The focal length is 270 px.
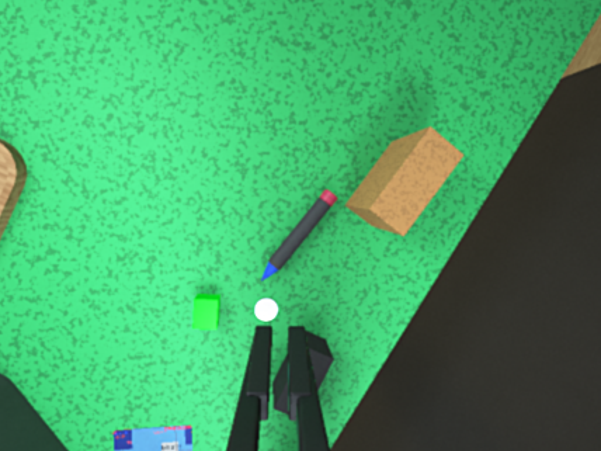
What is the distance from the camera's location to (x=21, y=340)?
28.1 cm

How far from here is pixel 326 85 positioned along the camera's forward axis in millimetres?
291

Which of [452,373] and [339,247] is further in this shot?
[452,373]

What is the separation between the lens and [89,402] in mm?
299

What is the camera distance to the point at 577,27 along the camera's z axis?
0.322 m

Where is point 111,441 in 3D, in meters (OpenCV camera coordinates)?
(-0.214, 0.244, 0.308)

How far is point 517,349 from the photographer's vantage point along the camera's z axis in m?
0.505

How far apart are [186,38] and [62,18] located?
118mm

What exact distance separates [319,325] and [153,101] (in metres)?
0.305

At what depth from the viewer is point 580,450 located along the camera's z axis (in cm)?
38.1

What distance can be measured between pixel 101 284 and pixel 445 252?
1.287 ft

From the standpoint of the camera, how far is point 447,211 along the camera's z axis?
1.078 feet

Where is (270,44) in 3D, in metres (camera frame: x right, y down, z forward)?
(-0.032, -0.192, 0.278)

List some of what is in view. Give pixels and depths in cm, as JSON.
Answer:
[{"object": "block", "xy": [207, 311], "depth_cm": 28.7}, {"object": "box", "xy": [405, 180], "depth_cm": 23.9}, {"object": "coin", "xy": [266, 309], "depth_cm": 31.1}, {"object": "marker", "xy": [299, 232], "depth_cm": 29.0}, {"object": "card", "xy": [153, 448], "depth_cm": 31.4}]

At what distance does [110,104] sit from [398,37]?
31.5 cm

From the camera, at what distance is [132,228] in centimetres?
28.2

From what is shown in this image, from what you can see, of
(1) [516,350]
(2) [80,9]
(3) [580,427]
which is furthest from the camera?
(1) [516,350]

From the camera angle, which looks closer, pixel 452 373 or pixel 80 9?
pixel 80 9
